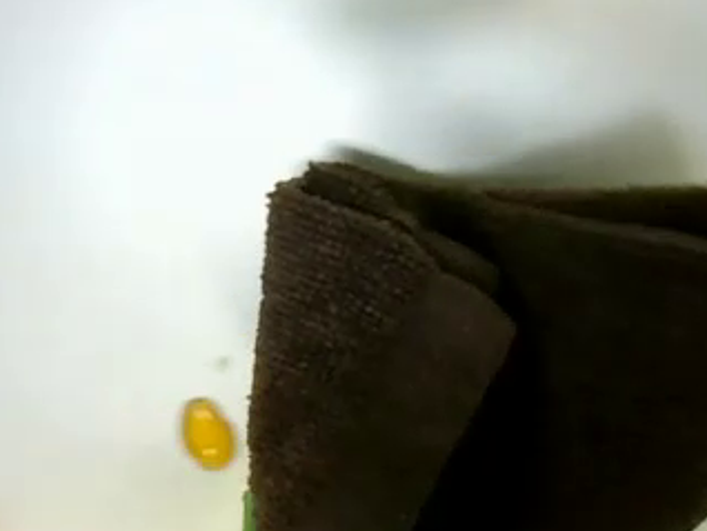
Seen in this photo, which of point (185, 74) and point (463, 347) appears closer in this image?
point (463, 347)

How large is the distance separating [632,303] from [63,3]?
12.4 cm

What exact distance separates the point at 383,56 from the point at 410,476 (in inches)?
3.25

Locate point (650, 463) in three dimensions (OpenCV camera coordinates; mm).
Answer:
(51, 33, 129)

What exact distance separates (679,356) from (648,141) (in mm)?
54

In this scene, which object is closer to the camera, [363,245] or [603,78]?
[363,245]

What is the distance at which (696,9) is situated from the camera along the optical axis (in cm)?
15.2

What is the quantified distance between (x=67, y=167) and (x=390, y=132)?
2.66 inches

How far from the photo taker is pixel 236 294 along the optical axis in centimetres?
16.8

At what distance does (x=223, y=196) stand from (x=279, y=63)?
1.16 inches

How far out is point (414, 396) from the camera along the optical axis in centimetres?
11.5

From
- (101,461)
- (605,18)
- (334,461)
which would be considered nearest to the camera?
(334,461)

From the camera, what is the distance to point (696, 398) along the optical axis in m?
0.124

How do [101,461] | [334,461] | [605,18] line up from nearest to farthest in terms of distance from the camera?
1. [334,461]
2. [605,18]
3. [101,461]

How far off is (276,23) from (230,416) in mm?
84

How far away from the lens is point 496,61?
15.6cm

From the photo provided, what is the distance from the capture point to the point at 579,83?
0.513 feet

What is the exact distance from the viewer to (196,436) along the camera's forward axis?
17.6cm

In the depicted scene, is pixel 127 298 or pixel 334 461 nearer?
pixel 334 461

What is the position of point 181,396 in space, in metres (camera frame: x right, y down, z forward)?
(-0.038, 0.029, 0.174)

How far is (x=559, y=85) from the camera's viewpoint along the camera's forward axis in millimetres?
157

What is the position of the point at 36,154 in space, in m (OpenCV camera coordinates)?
(-0.067, -0.024, 0.162)

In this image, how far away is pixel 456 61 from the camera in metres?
0.156
